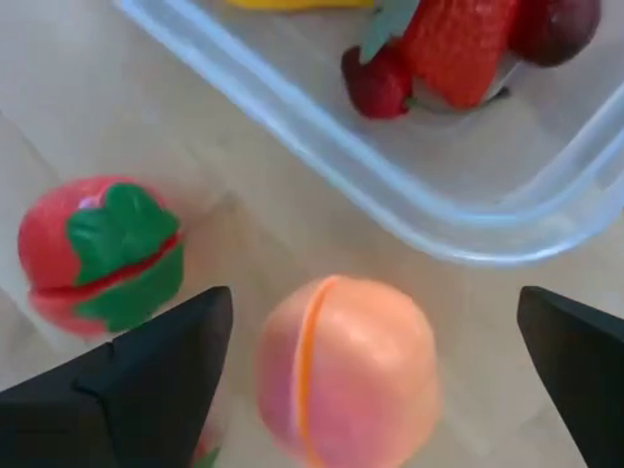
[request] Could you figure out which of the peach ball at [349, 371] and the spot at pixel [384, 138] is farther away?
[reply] the spot at pixel [384, 138]
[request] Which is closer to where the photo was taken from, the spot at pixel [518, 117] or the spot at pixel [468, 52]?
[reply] the spot at pixel [468, 52]
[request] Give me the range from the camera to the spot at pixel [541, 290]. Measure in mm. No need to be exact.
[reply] 99 millimeters
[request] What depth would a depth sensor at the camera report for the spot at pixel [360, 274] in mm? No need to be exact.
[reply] 140 millimeters
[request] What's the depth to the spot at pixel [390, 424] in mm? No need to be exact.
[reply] 103 millimeters
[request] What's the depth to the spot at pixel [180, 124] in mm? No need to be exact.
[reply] 147 millimeters
